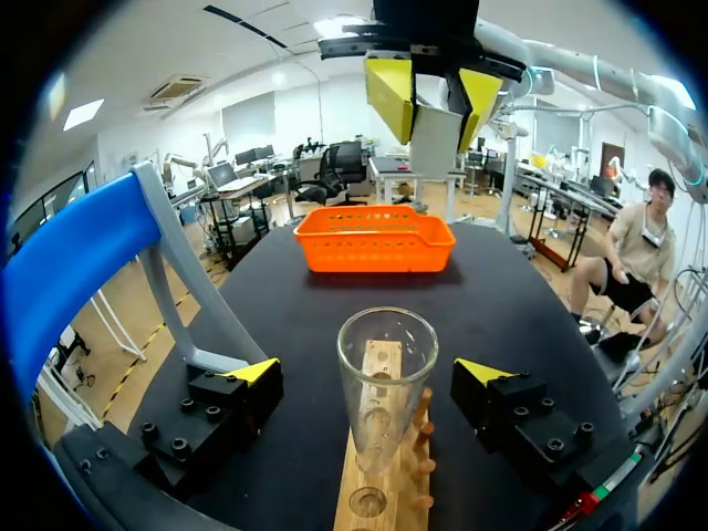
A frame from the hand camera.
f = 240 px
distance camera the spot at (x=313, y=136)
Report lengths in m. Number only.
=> 4.4
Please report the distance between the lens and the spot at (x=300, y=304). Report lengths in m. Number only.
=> 0.4
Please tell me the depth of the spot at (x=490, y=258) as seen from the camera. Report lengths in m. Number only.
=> 0.5
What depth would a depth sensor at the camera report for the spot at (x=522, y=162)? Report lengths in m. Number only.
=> 3.8
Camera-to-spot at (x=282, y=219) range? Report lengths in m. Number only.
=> 3.0
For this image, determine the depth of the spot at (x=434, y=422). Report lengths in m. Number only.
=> 0.2
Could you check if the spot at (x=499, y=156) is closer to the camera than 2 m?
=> no
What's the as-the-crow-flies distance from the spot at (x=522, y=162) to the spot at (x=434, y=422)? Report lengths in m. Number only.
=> 5.5
